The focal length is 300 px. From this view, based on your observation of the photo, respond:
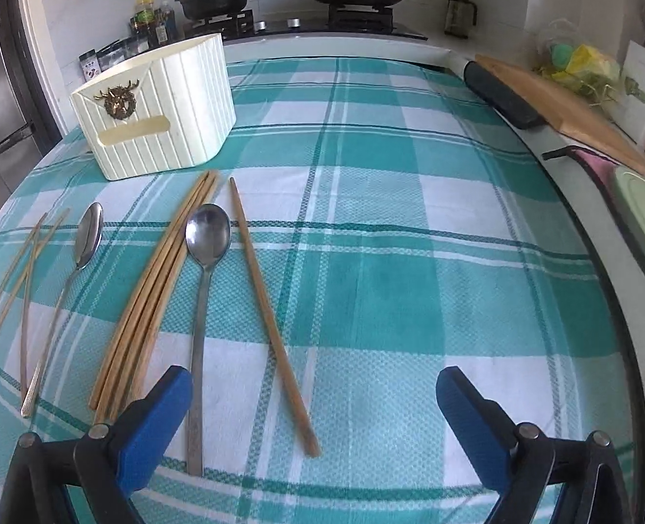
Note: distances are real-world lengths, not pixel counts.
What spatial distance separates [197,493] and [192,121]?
28.9 centimetres

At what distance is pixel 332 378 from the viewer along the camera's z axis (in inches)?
5.80

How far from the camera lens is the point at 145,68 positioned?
18.5 cm

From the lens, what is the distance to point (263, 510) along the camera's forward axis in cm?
10.3

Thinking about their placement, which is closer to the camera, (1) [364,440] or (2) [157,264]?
(1) [364,440]

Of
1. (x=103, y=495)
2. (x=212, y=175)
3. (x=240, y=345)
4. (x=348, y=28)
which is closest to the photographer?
(x=103, y=495)

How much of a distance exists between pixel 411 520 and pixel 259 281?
0.535ft

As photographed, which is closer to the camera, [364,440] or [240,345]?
[364,440]

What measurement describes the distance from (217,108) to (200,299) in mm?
210

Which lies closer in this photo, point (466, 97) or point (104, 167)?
point (104, 167)

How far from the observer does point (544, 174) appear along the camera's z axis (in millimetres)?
273

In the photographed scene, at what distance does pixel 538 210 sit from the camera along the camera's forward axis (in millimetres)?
233

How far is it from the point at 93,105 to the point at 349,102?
31.8 cm

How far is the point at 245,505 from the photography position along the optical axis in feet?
0.342

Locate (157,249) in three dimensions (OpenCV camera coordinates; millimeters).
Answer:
(-126, -11, 203)

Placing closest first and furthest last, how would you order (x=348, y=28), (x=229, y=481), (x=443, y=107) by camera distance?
(x=229, y=481), (x=443, y=107), (x=348, y=28)

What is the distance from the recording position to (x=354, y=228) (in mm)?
216

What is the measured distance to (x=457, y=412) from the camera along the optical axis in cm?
8.8

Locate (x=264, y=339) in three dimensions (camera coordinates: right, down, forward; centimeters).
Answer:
(-3.2, 4.3, 16.3)

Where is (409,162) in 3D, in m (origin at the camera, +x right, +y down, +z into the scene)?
(0.084, -0.096, 0.269)

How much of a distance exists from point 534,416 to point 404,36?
765mm

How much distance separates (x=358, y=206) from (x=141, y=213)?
0.195 meters

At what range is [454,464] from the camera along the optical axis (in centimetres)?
11.4
